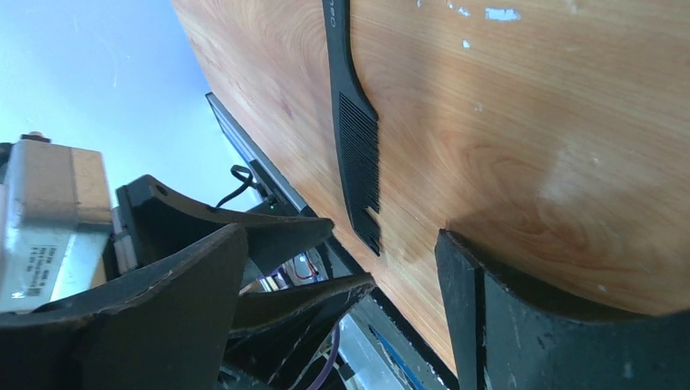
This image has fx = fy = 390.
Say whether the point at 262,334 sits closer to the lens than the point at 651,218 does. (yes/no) No.
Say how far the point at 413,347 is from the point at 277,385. 0.123 m.
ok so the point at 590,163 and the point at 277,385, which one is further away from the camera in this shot The point at 277,385.
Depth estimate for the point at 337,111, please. 0.179 m.
